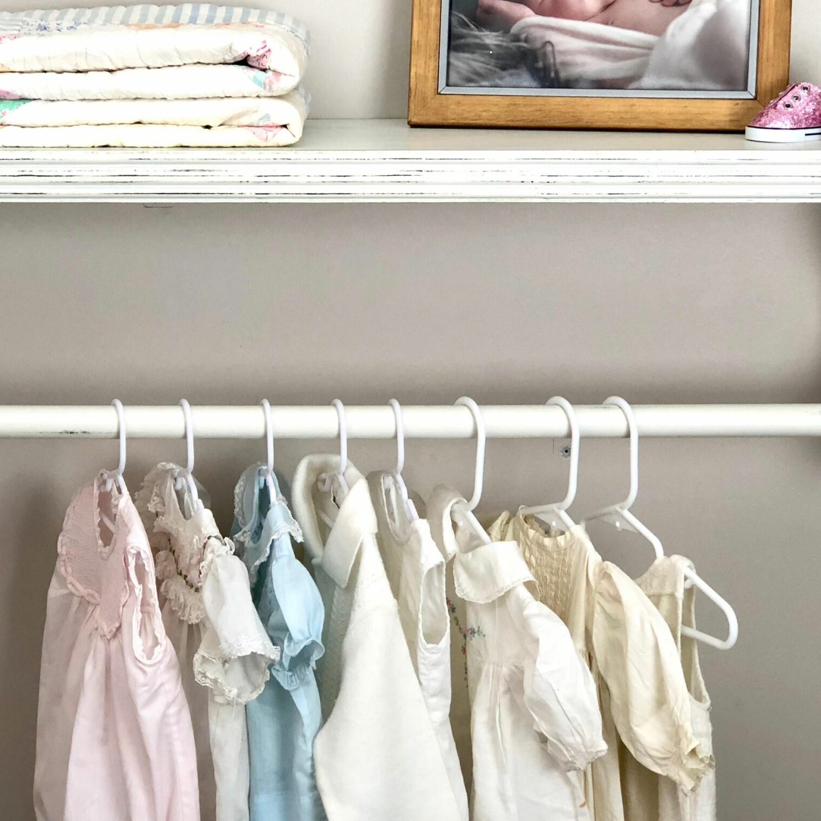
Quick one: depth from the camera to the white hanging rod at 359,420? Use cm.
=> About 153.0 cm from the camera.
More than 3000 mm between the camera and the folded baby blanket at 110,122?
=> No.
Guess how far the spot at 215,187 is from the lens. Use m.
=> About 1.448 m.
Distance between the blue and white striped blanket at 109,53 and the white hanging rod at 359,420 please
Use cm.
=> It's about 34.0 cm.
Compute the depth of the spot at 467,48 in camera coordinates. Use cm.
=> Looks like 160.7 cm.
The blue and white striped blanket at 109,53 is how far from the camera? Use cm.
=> Close to 146.3 cm.
